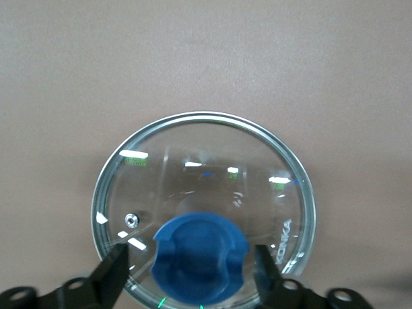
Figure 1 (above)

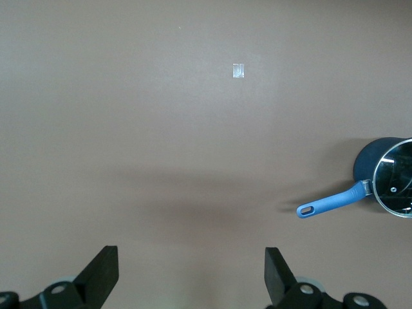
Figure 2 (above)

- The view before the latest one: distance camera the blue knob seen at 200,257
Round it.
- Looks like 0.16 m.
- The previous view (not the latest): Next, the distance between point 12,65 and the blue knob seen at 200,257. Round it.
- Roughly 0.19 m in a straight line.
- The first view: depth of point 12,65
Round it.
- About 0.19 m from the camera.
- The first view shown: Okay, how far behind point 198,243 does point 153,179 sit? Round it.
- About 0.04 m further away.
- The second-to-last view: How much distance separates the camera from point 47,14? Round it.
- Depth: 0.19 m.
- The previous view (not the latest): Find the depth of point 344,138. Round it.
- The depth is 0.20 m.
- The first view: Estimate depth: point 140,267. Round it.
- The camera is 0.21 m from point 140,267.
